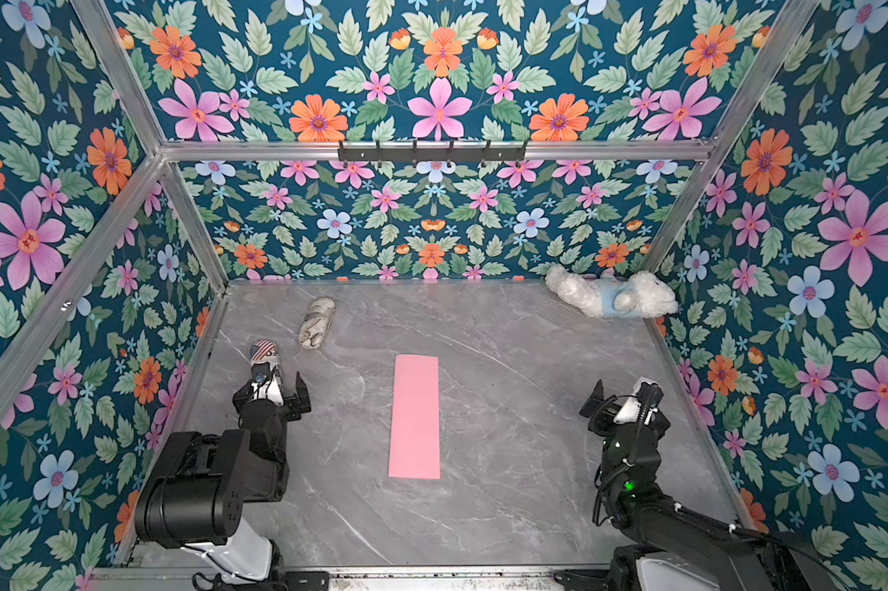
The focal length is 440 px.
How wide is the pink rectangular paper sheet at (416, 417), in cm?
10.7
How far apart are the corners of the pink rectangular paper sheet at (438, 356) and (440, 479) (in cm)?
29.0
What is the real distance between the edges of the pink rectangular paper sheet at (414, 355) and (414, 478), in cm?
29.0
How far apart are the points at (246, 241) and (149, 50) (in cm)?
45.7
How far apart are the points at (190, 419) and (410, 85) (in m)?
0.847
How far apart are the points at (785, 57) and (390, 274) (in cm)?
92.4
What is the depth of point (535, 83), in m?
0.855
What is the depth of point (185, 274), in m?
1.102
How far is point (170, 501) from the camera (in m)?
0.464
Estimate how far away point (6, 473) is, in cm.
62.4
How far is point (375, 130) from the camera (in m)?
0.932
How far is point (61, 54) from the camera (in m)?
0.715
